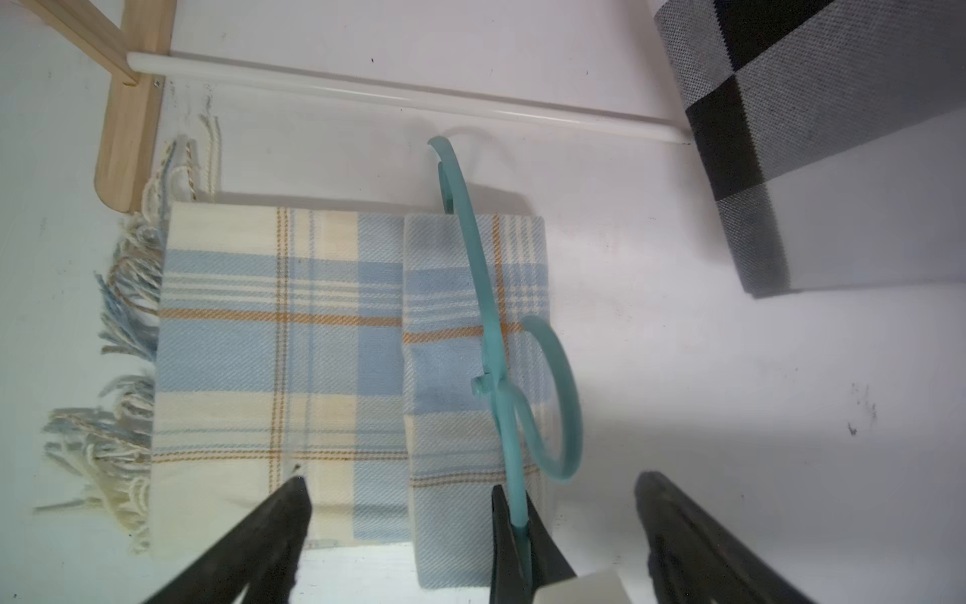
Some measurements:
Which way should you move, and how far in each direction, so you point directly at the black-and-white checked cloth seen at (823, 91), in centimetres? Leave out the unit. Count left and up as positive.
-19.9, 9.9

Distance between end-effector fingertips and the cream-and-blue plaid fringed scarf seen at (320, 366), in centimetres? Leave out the unit.
22.1

